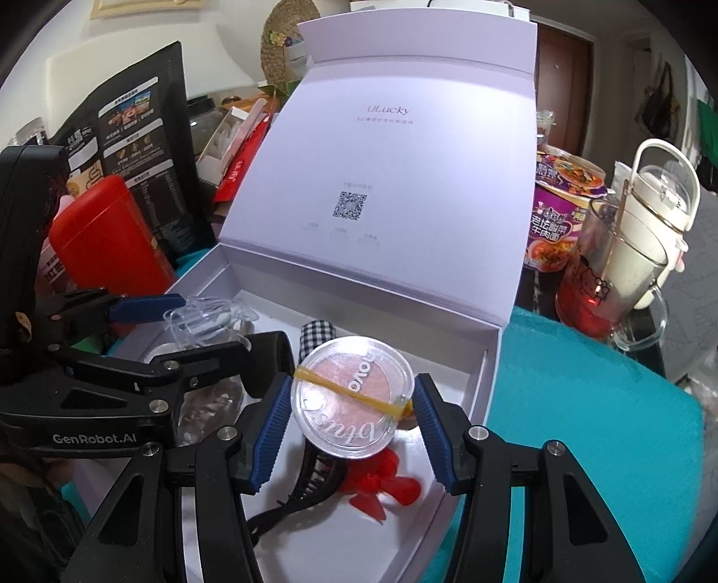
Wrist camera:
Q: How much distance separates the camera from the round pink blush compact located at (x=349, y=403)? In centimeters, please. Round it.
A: 11 centimeters.
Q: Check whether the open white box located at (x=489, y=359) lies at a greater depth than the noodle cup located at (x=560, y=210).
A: Nope.
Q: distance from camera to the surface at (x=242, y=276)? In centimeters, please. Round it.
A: 22 centimeters.
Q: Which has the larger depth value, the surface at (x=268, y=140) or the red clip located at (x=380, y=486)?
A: The surface at (x=268, y=140).
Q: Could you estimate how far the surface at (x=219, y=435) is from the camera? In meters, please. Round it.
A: 0.07 meters.
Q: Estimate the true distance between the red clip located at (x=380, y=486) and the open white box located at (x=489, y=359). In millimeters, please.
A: 86 millimeters.
